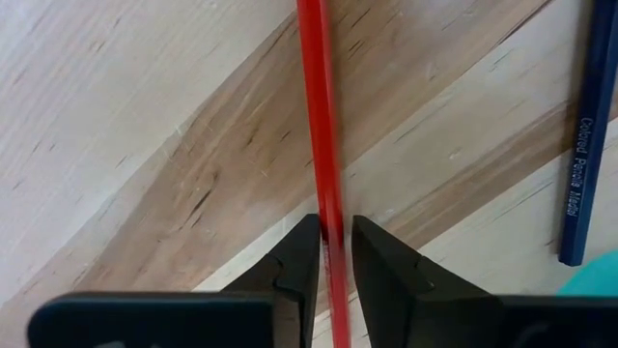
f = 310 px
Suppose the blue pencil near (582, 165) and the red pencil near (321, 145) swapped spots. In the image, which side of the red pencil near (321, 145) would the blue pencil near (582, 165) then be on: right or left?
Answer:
left
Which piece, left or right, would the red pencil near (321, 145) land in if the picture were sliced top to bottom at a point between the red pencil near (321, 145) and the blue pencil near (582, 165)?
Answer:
left
